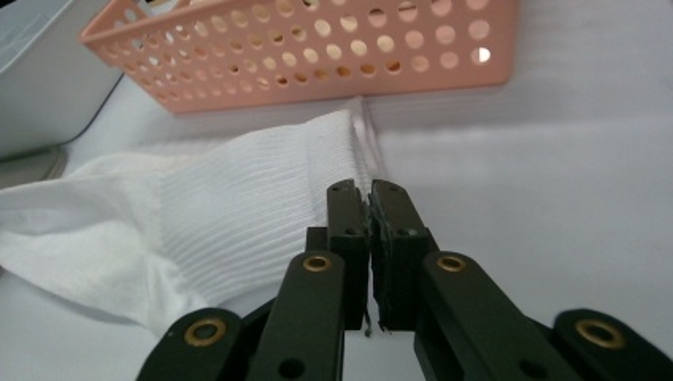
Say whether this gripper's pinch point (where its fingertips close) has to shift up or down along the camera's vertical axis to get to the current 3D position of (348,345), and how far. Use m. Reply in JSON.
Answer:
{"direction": "down", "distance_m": 0.055}

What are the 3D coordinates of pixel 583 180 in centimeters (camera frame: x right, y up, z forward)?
(10.3, 0.4, 14.2)

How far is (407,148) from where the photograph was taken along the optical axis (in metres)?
0.185

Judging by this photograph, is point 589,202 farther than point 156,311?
No

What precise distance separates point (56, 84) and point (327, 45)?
0.294m

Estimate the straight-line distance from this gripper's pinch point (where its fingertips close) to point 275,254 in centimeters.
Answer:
5.2

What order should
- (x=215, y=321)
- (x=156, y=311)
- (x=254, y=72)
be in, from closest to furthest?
(x=215, y=321)
(x=156, y=311)
(x=254, y=72)

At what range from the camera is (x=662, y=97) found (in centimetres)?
14.8

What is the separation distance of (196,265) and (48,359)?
0.121 metres

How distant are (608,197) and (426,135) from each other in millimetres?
84

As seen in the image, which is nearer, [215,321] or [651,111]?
[215,321]

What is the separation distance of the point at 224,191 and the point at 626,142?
7.14 inches

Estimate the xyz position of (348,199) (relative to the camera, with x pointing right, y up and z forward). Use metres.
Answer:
(0.004, -0.002, 0.094)

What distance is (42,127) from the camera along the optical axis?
12.90 inches

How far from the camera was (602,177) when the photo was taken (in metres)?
0.140

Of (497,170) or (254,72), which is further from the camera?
(254,72)

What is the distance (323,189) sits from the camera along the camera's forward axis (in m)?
0.146

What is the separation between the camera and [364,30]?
17.4 centimetres

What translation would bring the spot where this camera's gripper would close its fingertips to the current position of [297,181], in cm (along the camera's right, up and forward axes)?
(-2.6, 1.1, 4.7)

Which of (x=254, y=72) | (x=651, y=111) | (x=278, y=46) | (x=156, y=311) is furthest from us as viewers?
(x=254, y=72)

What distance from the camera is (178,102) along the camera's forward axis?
27.7 centimetres

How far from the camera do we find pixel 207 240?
0.167 metres

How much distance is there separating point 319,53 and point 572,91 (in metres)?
0.130

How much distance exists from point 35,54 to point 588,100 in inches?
16.62

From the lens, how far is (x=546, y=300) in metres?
0.124

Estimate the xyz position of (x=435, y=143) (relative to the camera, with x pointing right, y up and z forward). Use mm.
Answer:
(52, 24, 179)

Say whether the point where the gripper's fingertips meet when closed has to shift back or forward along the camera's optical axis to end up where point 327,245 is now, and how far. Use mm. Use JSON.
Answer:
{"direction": "back", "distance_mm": 34}
